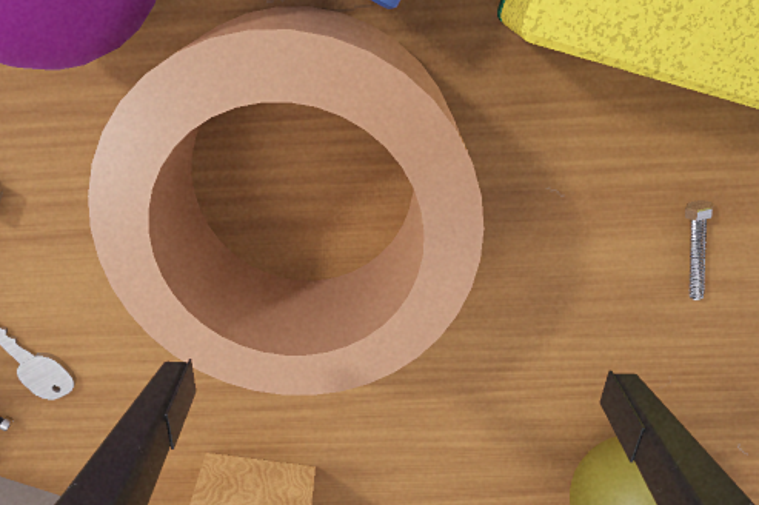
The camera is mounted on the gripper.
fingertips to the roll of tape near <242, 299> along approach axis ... 6.2cm
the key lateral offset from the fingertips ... 14.4cm to the left
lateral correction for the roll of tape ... Left
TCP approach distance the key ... 8.4cm
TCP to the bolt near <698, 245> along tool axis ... 7.9cm
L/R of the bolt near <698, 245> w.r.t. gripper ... Right
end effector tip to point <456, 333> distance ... 9.9cm
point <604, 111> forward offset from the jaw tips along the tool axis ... 8.3cm
